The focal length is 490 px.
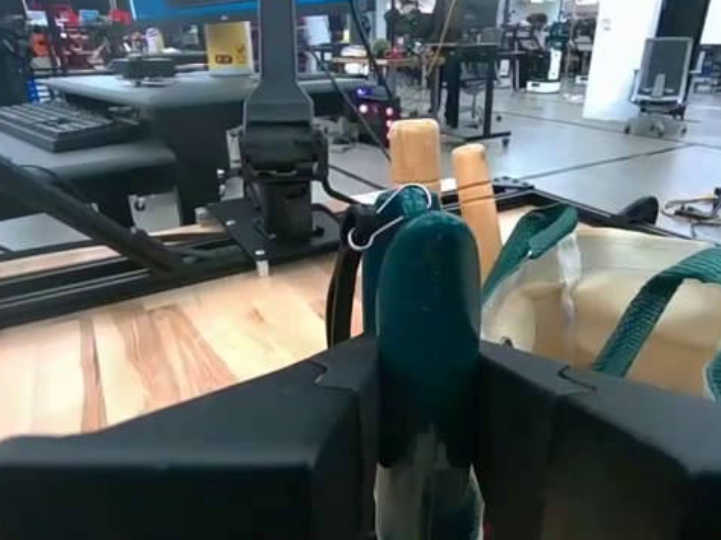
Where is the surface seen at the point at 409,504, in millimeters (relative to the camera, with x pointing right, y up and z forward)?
(8, -41, 85)

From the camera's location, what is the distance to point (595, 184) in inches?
151.16

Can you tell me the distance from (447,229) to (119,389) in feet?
1.139

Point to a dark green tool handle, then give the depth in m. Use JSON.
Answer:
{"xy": [428, 285], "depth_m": 0.080}

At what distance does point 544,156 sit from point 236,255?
448.8cm

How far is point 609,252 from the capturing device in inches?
8.14

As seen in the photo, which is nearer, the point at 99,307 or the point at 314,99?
the point at 99,307

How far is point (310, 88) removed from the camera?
931mm

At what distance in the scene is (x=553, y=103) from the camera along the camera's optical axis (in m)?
5.946

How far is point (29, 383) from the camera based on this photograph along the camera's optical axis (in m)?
0.365

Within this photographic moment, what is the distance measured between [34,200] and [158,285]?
0.128 m

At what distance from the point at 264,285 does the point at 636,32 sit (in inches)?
258.92

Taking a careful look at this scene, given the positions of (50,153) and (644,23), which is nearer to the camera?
(50,153)

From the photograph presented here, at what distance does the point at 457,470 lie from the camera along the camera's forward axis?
83 mm

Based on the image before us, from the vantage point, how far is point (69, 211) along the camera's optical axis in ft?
1.411

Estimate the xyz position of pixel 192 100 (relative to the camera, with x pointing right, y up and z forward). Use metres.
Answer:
(-0.271, 0.273, 0.800)

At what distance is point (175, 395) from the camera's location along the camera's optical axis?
34.9cm

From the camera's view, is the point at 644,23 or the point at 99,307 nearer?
the point at 99,307
